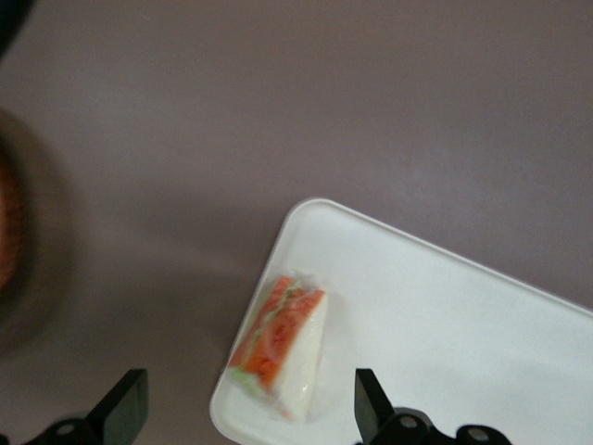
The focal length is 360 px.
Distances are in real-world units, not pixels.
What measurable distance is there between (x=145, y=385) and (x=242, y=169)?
24.3cm

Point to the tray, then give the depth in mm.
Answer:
(445,315), 348 mm

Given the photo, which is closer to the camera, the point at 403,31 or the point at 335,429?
the point at 403,31

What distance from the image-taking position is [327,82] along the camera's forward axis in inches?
13.65

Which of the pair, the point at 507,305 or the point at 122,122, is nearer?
the point at 507,305

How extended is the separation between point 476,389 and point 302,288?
197mm

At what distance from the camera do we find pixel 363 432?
129 millimetres

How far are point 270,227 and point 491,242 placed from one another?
0.702ft

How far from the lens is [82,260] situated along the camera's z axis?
38.5cm

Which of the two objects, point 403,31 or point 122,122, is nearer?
point 403,31

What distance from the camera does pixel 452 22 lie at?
33.1 cm

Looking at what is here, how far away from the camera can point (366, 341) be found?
35.8 centimetres

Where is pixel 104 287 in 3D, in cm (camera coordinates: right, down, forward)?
(-21.0, 6.6, 38.6)

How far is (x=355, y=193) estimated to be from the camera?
0.351 metres

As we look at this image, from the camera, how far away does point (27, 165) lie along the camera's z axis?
0.383 m

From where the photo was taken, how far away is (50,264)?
389 mm

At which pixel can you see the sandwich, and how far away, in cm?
[283, 338], 29.1 cm

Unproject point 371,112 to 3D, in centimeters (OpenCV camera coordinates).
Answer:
(6.9, -11.0, 34.4)

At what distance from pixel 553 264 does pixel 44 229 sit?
51.8 cm
